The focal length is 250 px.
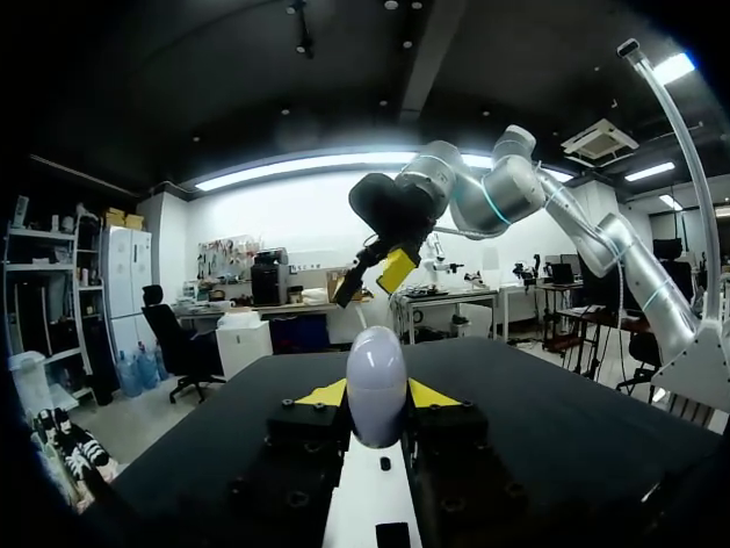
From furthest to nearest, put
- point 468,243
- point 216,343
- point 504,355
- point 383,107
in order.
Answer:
point 468,243 → point 383,107 → point 216,343 → point 504,355

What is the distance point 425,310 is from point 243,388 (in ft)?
9.434

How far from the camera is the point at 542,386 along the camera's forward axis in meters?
0.301

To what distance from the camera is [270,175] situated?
3.196 m

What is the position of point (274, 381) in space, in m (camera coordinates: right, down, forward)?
(-0.199, 0.228, 0.467)

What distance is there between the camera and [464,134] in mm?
2844

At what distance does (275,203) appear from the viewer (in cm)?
318.0

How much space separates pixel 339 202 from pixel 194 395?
2877 mm

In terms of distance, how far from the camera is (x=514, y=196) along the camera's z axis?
1.052ft

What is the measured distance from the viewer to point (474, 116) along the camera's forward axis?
8.679ft

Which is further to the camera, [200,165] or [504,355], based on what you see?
[200,165]

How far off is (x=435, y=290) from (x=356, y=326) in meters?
1.159

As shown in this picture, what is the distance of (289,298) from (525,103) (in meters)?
4.051

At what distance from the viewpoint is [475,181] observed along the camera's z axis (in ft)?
1.231

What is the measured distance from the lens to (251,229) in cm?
314.8

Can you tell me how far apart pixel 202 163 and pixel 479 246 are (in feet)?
13.723

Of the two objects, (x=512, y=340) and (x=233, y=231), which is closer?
(x=512, y=340)

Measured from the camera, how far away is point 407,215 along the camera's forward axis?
11.77 inches

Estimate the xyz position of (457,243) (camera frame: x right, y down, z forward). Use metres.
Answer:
(1.250, -0.429, 3.141)

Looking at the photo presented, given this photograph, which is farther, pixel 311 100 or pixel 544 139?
pixel 544 139

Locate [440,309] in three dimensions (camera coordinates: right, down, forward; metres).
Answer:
(0.992, 0.463, 3.101)

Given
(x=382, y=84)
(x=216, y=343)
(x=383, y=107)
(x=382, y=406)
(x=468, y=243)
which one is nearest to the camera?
(x=382, y=406)

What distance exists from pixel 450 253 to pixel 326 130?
237.1 cm
